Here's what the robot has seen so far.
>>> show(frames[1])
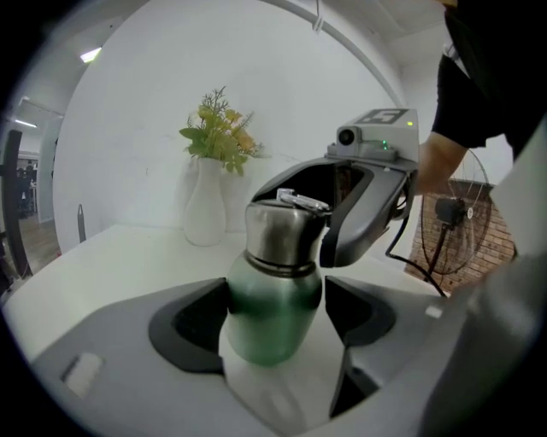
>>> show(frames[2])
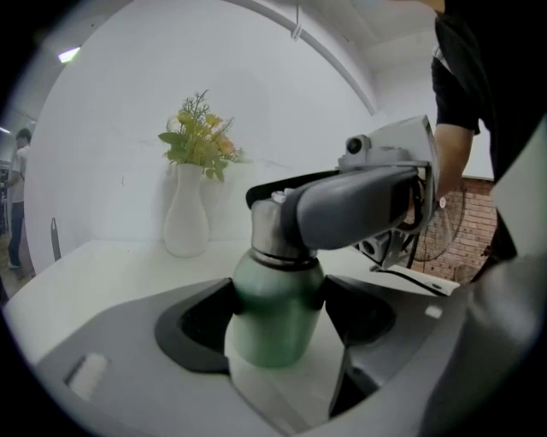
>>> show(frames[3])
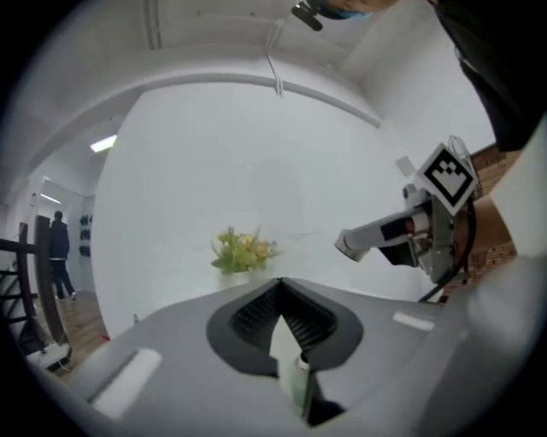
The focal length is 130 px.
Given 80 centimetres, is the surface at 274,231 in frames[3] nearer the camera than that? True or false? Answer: True.
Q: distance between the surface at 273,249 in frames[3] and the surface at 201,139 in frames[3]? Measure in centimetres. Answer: 57.3
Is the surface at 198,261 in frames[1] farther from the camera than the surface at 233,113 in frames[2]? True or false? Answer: False.
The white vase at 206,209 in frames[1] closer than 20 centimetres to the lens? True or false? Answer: False.
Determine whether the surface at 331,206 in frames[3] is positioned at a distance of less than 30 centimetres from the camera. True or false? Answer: False.
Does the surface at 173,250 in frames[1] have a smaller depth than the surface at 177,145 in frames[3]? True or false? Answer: True.
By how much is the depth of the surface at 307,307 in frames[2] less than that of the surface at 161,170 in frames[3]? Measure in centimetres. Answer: 33.5
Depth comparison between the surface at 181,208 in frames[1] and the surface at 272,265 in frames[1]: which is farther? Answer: surface at 181,208 in frames[1]
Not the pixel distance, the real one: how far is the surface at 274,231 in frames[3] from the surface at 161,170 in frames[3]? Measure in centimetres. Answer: 54.2
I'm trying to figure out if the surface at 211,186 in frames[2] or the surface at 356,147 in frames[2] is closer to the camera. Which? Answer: surface at 356,147 in frames[2]
